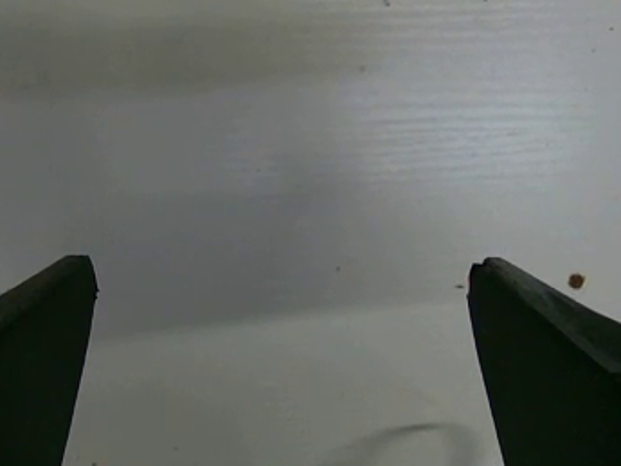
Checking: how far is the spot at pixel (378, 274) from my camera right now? The estimated depth of the spot at pixel (378, 274) from the camera is 0.237 m.
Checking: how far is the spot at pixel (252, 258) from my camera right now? The estimated depth of the spot at pixel (252, 258) from the camera is 0.229 m.
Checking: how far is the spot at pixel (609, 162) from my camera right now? The estimated depth of the spot at pixel (609, 162) from the camera is 0.225 m.
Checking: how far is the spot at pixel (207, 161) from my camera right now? The estimated depth of the spot at pixel (207, 161) from the camera is 0.211 m.
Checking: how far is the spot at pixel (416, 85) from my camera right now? The estimated depth of the spot at pixel (416, 85) from the camera is 0.206 m.
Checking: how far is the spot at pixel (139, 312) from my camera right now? The estimated depth of the spot at pixel (139, 312) from the camera is 0.235 m.
